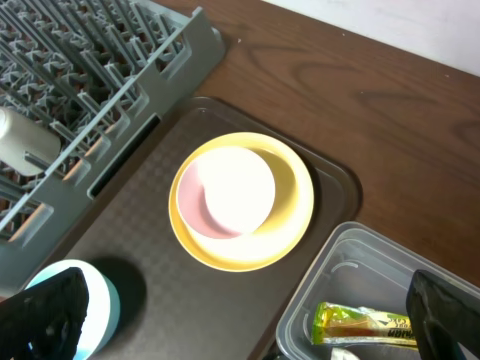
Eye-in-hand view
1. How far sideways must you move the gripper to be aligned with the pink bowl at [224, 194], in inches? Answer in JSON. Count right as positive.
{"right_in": -1.1}
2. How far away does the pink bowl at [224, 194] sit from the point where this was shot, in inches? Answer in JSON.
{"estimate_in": 17.1}
